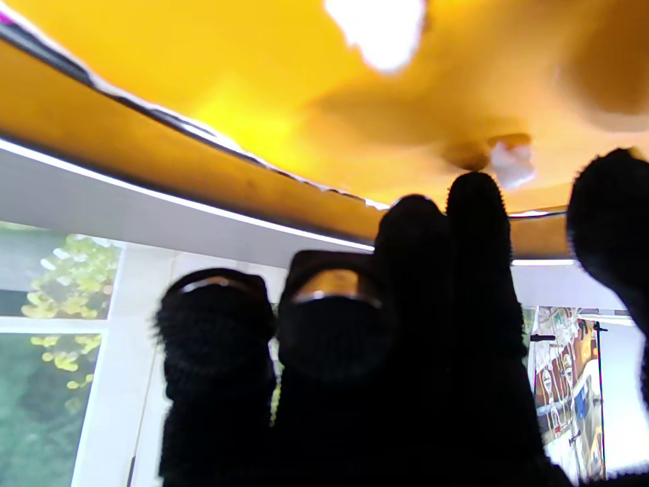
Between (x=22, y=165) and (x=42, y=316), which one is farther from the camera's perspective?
(x=42, y=316)

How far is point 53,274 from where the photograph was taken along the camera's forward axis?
1.122ft

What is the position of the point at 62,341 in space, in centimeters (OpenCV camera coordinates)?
(-21.9, 8.3, 34.4)

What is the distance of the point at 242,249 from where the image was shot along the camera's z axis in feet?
1.227

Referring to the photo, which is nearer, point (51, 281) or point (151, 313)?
point (51, 281)

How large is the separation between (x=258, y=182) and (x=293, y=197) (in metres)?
0.012

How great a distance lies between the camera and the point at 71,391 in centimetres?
34.8

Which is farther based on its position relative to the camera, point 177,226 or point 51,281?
point 51,281

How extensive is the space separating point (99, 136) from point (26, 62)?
0.018 meters

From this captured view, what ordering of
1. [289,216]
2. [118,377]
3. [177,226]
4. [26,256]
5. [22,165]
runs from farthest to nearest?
[118,377] > [26,256] > [177,226] > [22,165] > [289,216]

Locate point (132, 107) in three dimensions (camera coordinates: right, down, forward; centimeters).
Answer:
(-4.7, -3.4, 9.8)

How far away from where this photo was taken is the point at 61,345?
0.344 m

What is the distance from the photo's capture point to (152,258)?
389mm

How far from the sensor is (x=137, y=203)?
0.811 ft

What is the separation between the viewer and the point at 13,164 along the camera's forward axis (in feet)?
0.599

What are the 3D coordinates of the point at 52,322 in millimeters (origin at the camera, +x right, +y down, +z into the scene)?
(-225, 66, 341)

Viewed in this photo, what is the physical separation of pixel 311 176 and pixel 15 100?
7.1 centimetres

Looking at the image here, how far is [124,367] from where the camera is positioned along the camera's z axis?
0.372 meters

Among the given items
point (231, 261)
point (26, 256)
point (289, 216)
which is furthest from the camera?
point (231, 261)

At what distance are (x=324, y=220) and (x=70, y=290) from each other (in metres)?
0.312

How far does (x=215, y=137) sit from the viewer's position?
0.351ft

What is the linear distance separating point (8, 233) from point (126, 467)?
9.09 inches

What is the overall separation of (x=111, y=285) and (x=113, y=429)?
5.19 inches
